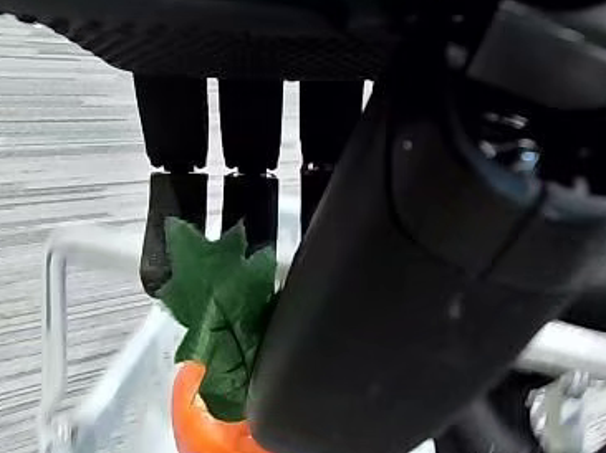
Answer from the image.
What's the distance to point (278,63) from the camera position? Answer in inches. That's 3 inches.
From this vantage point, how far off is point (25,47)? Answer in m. Looks like 1.34 meters.
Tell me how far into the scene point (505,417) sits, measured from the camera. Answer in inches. Estimated at 8 inches.
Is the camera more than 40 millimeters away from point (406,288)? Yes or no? yes
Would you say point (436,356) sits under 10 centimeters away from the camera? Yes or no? yes
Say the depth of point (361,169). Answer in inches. Depth: 3 inches.
